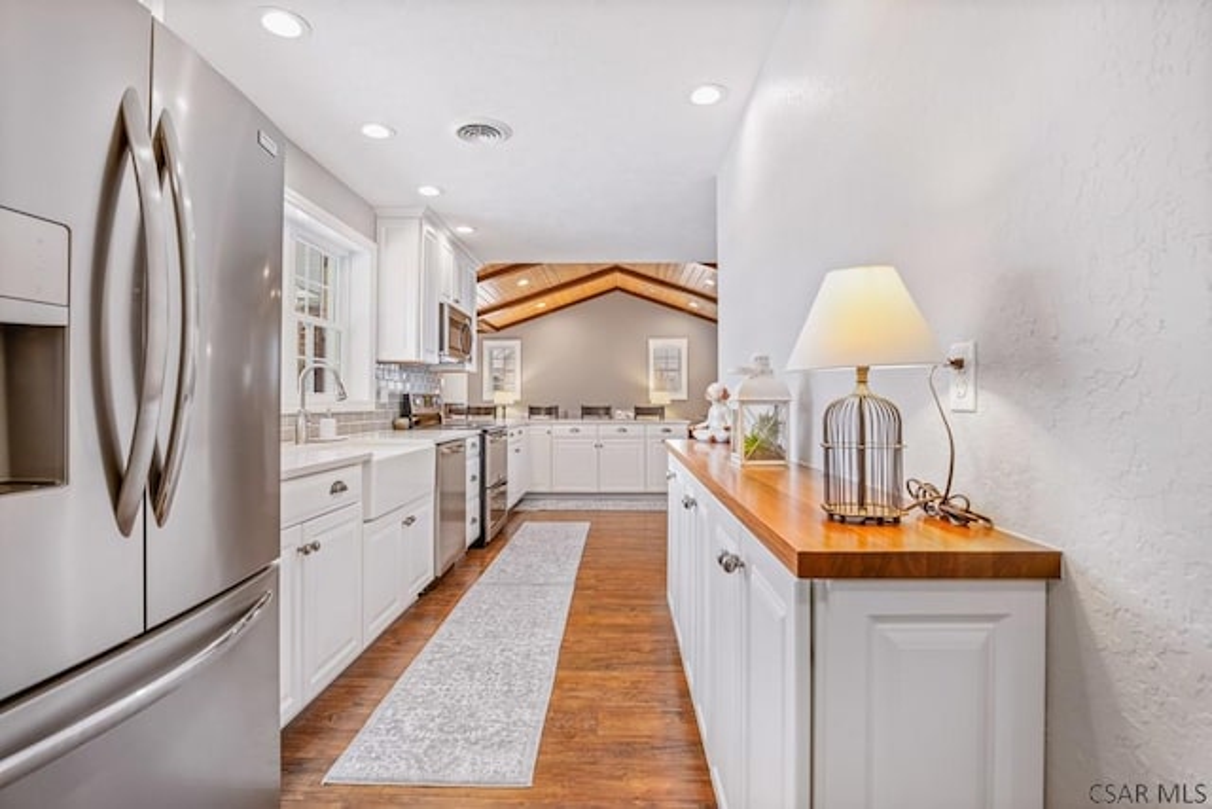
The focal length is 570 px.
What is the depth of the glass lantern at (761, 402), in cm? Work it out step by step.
Edge pixels: (761, 354), (760, 464)
Physical size ~ 37.4 cm
Size in pixels = sqrt((761 - 760)**2 + (464 - 354)**2) = 110 px
Depth = focal length * physical size / size in pixels = 570 * 37.4 / 110 = 193.8 cm
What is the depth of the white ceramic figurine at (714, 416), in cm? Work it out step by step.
Edge pixels: (717, 381), (709, 442)
Physical size ~ 31.6 cm
Size in pixels = sqrt((717 - 709)**2 + (442 - 381)**2) = 62 px
Depth = focal length * physical size / size in pixels = 570 * 31.6 / 62 = 290.5 cm
